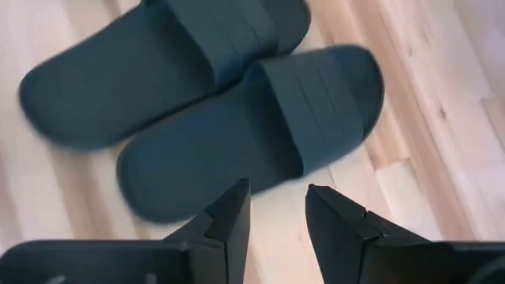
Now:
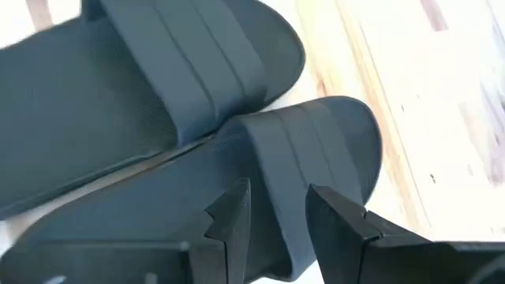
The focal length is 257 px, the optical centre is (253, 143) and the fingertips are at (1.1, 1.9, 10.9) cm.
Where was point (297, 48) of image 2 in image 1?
[303, 8]
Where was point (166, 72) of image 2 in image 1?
[204, 34]
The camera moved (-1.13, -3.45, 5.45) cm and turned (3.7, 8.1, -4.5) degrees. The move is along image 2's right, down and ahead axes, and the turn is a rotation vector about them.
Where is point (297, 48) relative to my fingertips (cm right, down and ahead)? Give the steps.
In image 1: (303, 8)
Lens distortion: small, but the point shifts too little to triangulate reliably
Depth ≈ 19.2 cm
Right of the camera = (x − centre x) × depth / focal length = (297 − 253) × 19.2 / 257 = 3.3 cm
Down from the camera = (y − centre y) × depth / focal length = (48 − 143) × 19.2 / 257 = -7.1 cm
Offset = (right, down, depth) − fingertips = (3.3, -7.1, 19.2) − (1.1, 1.9, 10.9) = (2.2, -9.0, 8.3) cm
Between the fingers? no
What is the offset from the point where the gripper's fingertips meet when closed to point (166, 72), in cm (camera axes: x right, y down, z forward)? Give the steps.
In image 1: (204, 34)
Lens distortion: small
Corrected for the turn = (204, 34) rotated by (-3.7, -8.1, 4.5) degrees = (175, 45)
Parallax in y = 45 − 72 = -27 px
Pixels from centre = 45 − 143 = -98 px
Depth = (focal length × move down − pixels from centre × move ahead) / parallax = (257 × (-3.45) − (-98) × 5.45) / (-27) = (-886.65 − (-534.1)) / (-27) = -352.55 / (-27) = 13.1 cm
Right of the camera = (x − centre x) × depth / focal length = (166 − 253) × 13.1 / 257 = -4.4 cm
Down from the camera = (y − centre y) × depth / focal length = (72 − 143) × 13.1 / 257 = -3.6 cm
Offset = (right, down, depth) − fingertips = (-4.4, -3.6, 13.1) − (1.1, 1.9, 10.9) = (-5.5, -5.5, 2.2) cm
Between the fingers? no
